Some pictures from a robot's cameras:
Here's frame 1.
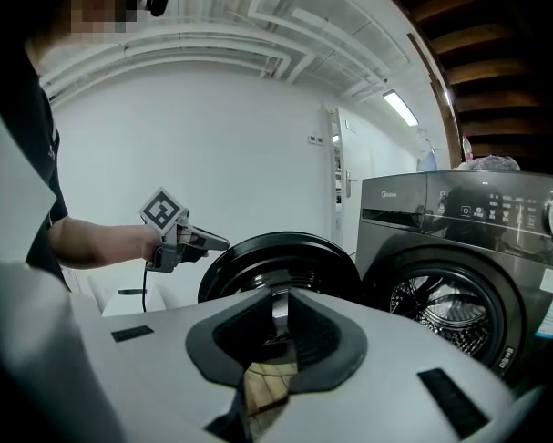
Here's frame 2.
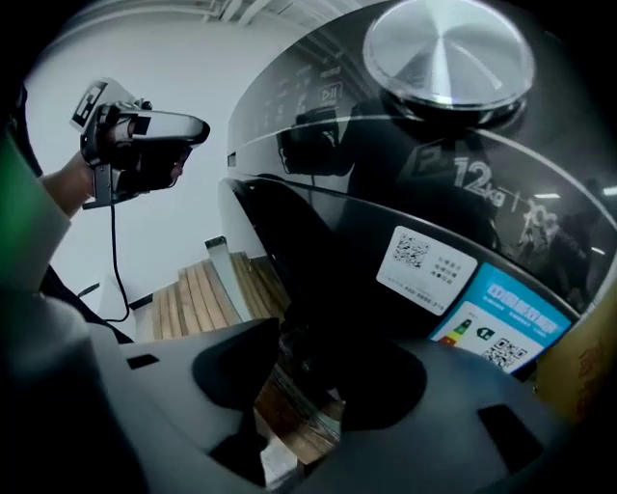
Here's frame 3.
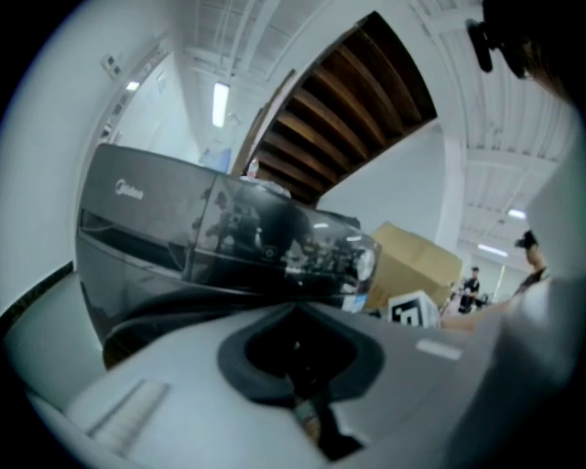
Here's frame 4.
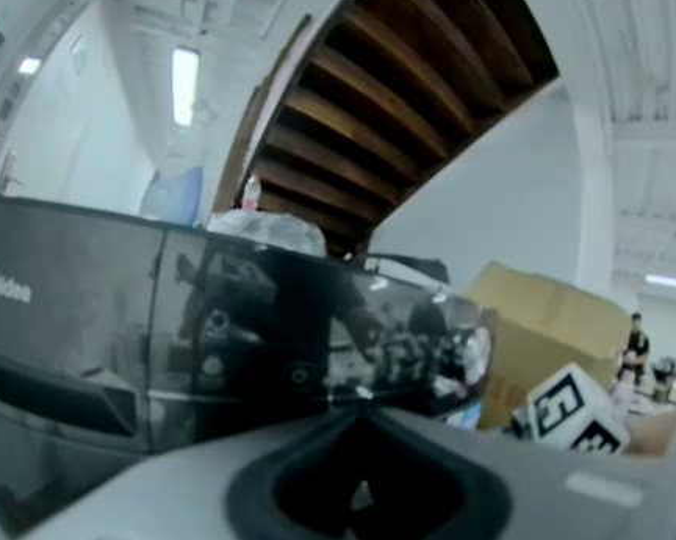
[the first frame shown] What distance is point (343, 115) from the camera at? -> 4.7 feet
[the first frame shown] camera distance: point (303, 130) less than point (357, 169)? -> yes
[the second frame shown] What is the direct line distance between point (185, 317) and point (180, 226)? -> 2.5 feet
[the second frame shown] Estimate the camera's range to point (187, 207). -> 3.3 feet
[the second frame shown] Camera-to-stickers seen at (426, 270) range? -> 0.2 feet
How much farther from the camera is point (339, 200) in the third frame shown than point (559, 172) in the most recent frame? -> 3.0 feet
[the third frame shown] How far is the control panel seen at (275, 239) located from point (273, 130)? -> 5.3 feet
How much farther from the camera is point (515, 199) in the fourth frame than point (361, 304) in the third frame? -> 3.1 feet
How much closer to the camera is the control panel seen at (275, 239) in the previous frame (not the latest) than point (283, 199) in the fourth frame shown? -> 5.7 feet
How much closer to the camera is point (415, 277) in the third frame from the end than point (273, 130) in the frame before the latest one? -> 4.0 feet
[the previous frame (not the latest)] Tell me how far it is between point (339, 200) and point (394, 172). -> 2.7 feet
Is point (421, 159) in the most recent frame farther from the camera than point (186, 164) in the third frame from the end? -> yes
